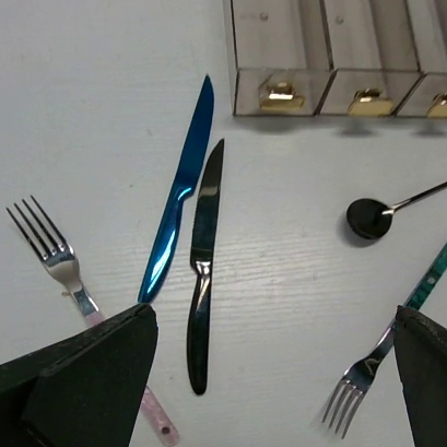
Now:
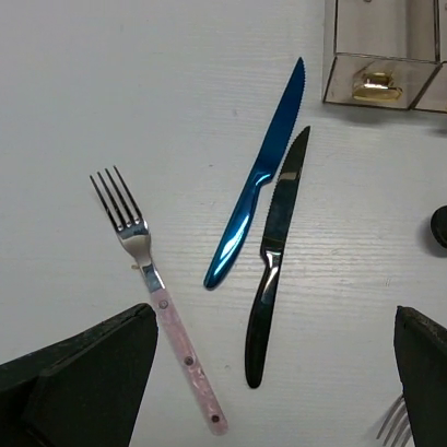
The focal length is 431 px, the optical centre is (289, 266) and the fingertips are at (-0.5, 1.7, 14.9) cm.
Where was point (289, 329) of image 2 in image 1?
[227, 334]
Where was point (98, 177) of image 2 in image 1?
[16, 208]
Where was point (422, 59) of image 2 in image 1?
[318, 68]
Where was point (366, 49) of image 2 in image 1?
[266, 63]
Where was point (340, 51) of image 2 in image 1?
[242, 67]
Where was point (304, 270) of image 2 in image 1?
[235, 275]
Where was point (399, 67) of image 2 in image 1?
[298, 77]
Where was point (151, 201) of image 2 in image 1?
[74, 227]
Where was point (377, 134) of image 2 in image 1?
[288, 141]
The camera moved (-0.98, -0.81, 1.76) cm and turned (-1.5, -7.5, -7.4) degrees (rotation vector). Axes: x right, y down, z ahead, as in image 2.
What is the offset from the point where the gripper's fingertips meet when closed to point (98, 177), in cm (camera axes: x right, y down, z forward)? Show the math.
Match in image 1: (16, 208)
Lens distortion: small
With the camera's turn undone = (16, 208) rotated by (1.5, 7.5, 7.4) degrees = (98, 172)
Shift in y = 172 - 177 = -5 px, too small to triangulate
Estimated depth ≈ 34.4 cm
Right of the camera = (x - centre x) · depth / focal length = (98 - 289) · 34.4 / 431 = -15.2 cm
Down from the camera = (y - centre y) · depth / focal length = (177 - 266) · 34.4 / 431 = -7.1 cm
Offset = (right, down, depth) - fingertips = (-15.2, -7.1, 34.4) - (-0.5, 1.7, 14.9) = (-14.7, -8.8, 19.5) cm
Between the fingers? no
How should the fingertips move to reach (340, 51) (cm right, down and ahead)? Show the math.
Match in image 1: (242, 67)
Lens distortion: small
With the camera's turn undone = (242, 67) rotated by (1.5, 7.5, 7.4) degrees = (325, 53)
Shift in x = 325 - 340 = -15 px
Pixels from centre = 325 - 289 = 36 px
Depth = (focal length · move right - pixels from centre · move ahead) / shift = (431 · (-0.98) - 36 · 1.76) / (-15) = (-422.38 - 63.36) / (-15) = -485.74 / (-15) = 32.4 cm
Right of the camera = (x - centre x) · depth / focal length = (340 - 289) · 32.4 / 431 = 3.8 cm
Down from the camera = (y - centre y) · depth / focal length = (51 - 266) · 32.4 / 431 = -16.2 cm
Offset = (right, down, depth) - fingertips = (3.8, -16.2, 32.4) - (-0.5, 1.7, 14.9) = (4.3, -17.9, 17.5) cm
Between the fingers? no
